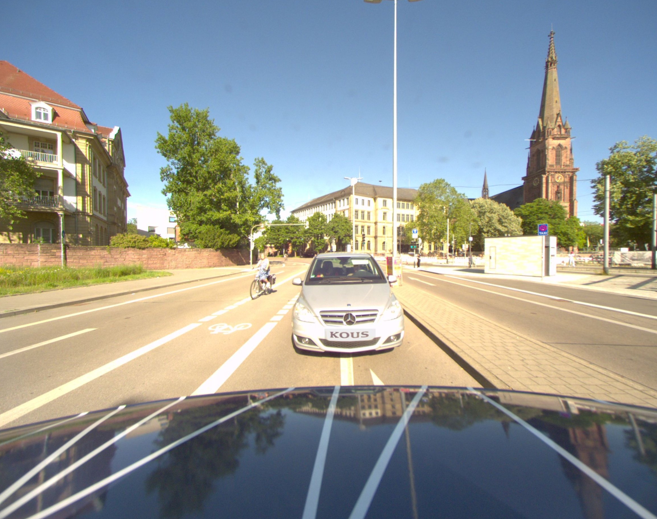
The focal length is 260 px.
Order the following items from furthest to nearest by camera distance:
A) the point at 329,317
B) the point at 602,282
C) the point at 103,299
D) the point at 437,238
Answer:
the point at 437,238
the point at 602,282
the point at 103,299
the point at 329,317

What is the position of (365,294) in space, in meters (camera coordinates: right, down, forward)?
(0.65, 0.59, 4.34)

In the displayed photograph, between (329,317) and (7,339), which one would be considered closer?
(329,317)

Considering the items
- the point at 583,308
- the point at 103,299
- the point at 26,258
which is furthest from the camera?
the point at 26,258

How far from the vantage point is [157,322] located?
23.0ft

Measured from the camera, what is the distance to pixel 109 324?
6981 mm

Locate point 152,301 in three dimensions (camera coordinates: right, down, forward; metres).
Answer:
(-6.93, 1.64, 10.53)

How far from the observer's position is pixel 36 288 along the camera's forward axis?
1188 centimetres

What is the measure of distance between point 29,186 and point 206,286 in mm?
19845

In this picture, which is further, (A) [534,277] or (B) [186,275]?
(B) [186,275]

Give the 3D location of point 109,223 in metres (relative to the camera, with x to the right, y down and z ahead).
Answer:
(-33.22, -5.44, 40.51)

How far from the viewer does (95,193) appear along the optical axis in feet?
113

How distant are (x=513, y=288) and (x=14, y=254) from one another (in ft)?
106

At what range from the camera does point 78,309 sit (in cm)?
913

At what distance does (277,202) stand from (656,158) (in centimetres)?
6162

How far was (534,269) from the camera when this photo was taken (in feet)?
55.5

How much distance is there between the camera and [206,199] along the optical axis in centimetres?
3185

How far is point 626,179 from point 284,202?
176 ft

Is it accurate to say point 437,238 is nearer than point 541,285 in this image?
No

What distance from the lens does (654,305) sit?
810 centimetres

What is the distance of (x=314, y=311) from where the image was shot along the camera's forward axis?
3847mm

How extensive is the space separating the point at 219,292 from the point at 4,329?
6319 mm

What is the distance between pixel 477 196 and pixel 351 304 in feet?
253
